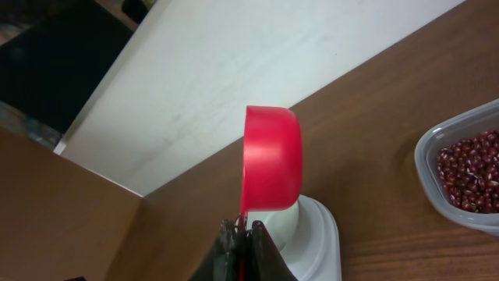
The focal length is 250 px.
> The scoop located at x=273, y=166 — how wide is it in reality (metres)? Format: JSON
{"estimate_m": 0.024}
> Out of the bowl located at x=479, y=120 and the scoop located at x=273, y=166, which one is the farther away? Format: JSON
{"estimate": "bowl"}
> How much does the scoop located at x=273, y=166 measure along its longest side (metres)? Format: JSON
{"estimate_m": 0.044}
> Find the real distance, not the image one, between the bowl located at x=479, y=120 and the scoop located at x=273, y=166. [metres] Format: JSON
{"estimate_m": 0.271}
